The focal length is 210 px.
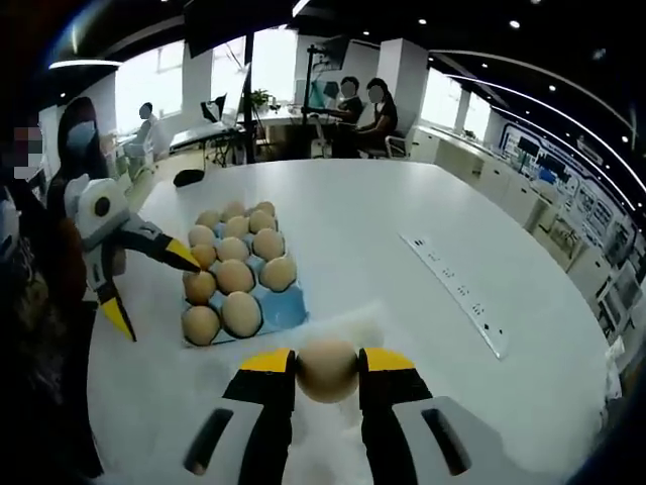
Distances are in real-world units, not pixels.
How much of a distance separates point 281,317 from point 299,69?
15.723 feet

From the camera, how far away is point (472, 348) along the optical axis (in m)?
0.22

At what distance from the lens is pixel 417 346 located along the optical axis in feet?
0.73

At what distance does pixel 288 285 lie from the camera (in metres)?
0.24

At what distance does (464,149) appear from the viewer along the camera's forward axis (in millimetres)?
2264

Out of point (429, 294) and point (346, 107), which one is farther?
point (346, 107)

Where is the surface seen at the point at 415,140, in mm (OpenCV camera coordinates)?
(1392, -1727, 2827)

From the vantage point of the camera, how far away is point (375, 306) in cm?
22.7

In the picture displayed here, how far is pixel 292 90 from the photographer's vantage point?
3.40 m

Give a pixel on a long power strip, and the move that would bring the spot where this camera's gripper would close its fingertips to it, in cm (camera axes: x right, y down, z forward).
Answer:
(459, 295), offset (20.3, 1.7, 16.3)

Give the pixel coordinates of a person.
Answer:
(71,162)

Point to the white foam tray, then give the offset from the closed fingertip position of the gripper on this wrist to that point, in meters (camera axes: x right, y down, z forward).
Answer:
(355,325), offset (0.018, 0.022, 0.080)

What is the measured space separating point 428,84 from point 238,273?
6.03 m

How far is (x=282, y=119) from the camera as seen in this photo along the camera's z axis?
1.77 metres

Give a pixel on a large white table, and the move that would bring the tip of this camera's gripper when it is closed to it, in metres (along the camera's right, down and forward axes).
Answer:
(384, 232), offset (0.098, -0.089, 0.269)

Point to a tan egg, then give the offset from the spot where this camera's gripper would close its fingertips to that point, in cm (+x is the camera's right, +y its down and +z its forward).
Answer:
[326, 372], offset (-1.1, 0.9, -2.8)

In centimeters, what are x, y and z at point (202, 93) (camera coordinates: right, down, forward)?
(-251.9, -318.1, 286.3)

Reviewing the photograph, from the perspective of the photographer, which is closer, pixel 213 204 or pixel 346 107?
pixel 213 204

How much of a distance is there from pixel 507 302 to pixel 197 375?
1.564ft

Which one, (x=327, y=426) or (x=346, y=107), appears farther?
(x=346, y=107)

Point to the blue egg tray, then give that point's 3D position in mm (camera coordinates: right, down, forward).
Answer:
(289, 309), at (-41, 65, 225)

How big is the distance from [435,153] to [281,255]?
304.7 cm

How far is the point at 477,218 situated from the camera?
52.4 centimetres
